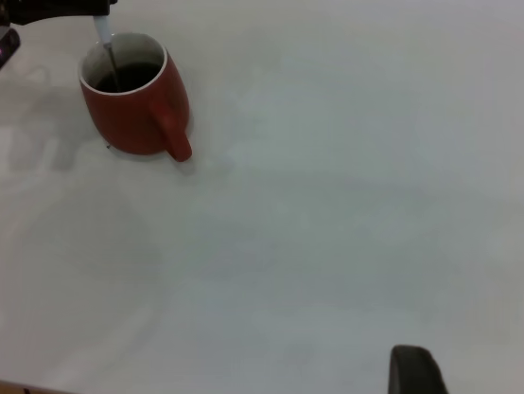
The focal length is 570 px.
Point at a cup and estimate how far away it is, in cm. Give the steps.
Position in the image: (136, 115)
Endpoints: (115, 35), (154, 154)
Size in the image = √((154 − 115)² + (154 − 35)²) = 125 px
Real size ≈ 11.7 cm
Depth = focal length × real size ÷ size in the image = 570 × 11.7 ÷ 125 = 53.4 cm
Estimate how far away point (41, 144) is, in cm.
60.2
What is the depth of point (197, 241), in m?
0.541
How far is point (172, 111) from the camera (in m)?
0.550
